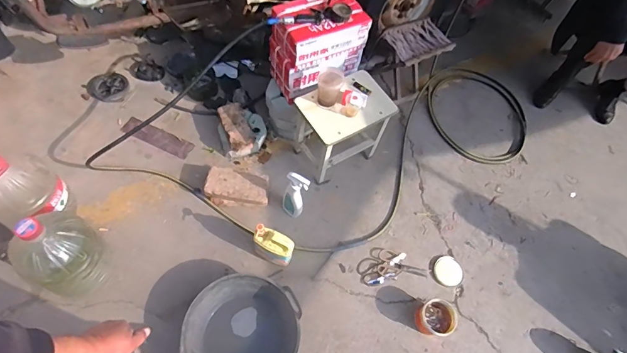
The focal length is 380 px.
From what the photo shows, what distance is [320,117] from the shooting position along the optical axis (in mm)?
1391

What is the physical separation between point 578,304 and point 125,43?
2337 millimetres

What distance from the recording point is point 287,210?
1.527m

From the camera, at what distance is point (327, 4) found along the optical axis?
1.352 m

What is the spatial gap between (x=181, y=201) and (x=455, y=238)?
44.67 inches

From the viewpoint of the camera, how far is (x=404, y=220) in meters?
1.598

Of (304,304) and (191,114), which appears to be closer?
(304,304)

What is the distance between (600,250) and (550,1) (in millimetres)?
1485

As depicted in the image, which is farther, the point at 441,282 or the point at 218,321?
the point at 441,282

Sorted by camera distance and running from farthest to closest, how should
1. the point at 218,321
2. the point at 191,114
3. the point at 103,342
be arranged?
the point at 191,114, the point at 218,321, the point at 103,342

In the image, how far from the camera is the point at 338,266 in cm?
147.9

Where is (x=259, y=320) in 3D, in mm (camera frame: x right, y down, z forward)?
(-188, 503, 1331)

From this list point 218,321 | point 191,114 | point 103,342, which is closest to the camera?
point 103,342

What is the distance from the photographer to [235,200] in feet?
4.862

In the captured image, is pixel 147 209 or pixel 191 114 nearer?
pixel 147 209

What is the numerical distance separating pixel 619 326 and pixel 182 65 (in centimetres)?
220.2

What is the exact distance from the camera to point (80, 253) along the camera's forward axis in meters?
1.142

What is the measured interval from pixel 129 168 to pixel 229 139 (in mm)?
419

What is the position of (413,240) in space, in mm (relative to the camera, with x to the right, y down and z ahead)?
(408, 262, 1564)

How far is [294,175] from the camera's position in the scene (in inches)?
52.41

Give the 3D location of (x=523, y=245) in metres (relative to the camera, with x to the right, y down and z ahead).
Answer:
(0.886, 0.291, 1.615)

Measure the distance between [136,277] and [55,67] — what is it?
3.653 feet

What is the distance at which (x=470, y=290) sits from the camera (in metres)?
1.492
